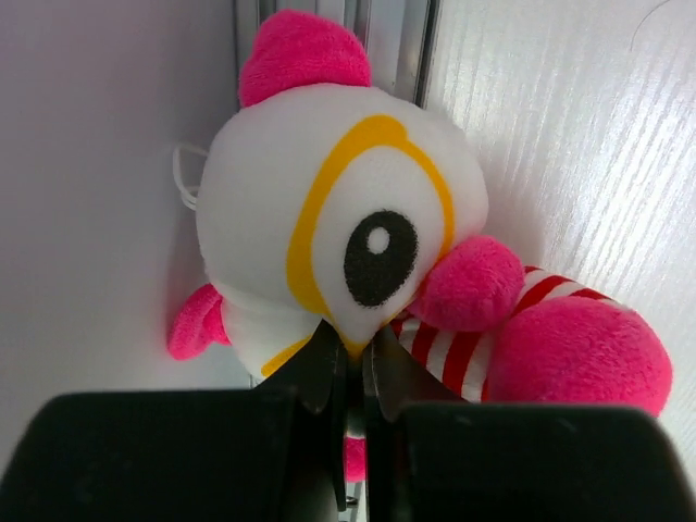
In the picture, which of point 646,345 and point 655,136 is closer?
point 646,345

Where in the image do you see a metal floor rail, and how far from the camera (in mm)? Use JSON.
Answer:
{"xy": [392, 44], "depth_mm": 137}

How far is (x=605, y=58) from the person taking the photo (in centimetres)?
13.2

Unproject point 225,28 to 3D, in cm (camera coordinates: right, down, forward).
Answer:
(-4.2, -7.7, 13.8)

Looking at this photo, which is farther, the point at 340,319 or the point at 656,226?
the point at 656,226

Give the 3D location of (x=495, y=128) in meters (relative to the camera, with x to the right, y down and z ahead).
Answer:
(0.049, -0.046, 0.146)

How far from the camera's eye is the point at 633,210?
155 mm

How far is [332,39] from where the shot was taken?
11.4 centimetres

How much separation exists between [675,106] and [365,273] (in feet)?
0.395

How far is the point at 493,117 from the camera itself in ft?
0.474

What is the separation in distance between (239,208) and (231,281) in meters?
0.021

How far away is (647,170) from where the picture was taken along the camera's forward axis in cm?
14.7

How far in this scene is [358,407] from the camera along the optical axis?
0.359 ft

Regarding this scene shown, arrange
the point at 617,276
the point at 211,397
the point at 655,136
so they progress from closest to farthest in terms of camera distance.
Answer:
the point at 211,397 → the point at 655,136 → the point at 617,276

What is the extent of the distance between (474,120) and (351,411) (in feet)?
0.339

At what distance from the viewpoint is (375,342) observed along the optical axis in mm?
105

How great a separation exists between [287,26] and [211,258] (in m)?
0.065

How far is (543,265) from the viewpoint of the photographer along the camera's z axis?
0.552ft
